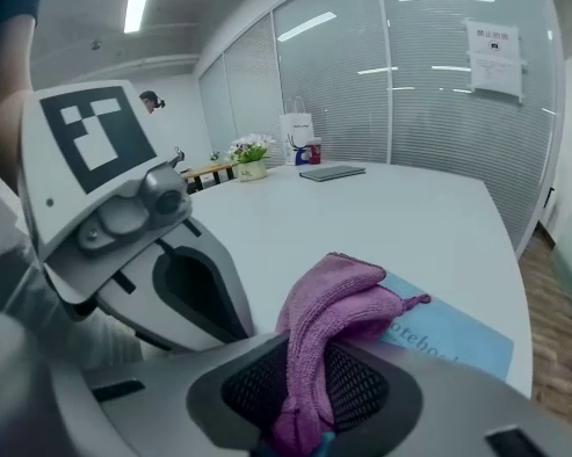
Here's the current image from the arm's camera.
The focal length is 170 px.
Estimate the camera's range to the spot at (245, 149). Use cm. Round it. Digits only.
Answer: 69
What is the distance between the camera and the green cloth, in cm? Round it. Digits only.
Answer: Green cloth not visible
